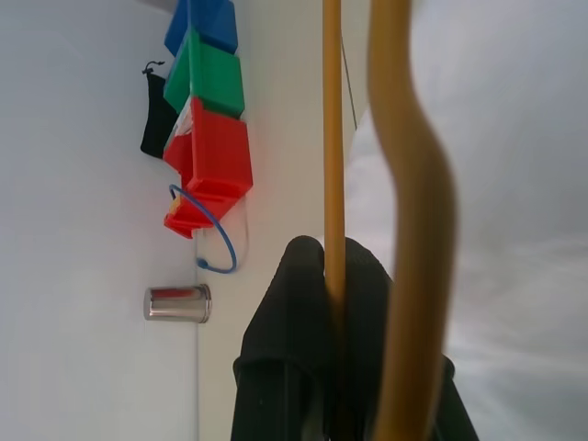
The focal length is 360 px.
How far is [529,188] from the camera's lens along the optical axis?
0.162m

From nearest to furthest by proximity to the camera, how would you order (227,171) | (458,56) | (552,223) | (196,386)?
(552,223), (458,56), (227,171), (196,386)

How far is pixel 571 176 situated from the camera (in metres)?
0.147

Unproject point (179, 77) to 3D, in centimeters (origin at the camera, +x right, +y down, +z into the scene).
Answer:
(-18.0, -23.0, 57.4)

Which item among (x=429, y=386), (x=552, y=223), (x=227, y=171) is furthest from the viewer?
(x=227, y=171)

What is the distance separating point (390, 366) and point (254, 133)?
0.446 metres

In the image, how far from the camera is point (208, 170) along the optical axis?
43.2cm

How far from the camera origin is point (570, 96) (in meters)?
0.151

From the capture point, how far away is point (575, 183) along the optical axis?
14.5 cm

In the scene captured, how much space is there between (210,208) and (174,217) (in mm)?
54

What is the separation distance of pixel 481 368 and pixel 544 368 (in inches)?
1.12

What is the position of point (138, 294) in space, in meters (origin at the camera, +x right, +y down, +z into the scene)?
(-0.240, 0.113, 0.559)

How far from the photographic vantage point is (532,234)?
0.159 meters

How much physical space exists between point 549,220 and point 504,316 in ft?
0.164

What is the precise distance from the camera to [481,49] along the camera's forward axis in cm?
18.5

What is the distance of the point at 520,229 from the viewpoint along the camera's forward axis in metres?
0.164

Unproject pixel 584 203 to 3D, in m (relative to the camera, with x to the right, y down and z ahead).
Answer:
(0.116, -0.007, 0.142)

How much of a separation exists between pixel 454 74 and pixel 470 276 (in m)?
0.110

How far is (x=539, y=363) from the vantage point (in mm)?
159

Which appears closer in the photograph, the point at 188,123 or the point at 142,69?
the point at 188,123

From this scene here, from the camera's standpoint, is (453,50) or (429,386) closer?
(429,386)

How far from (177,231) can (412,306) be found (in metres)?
0.506
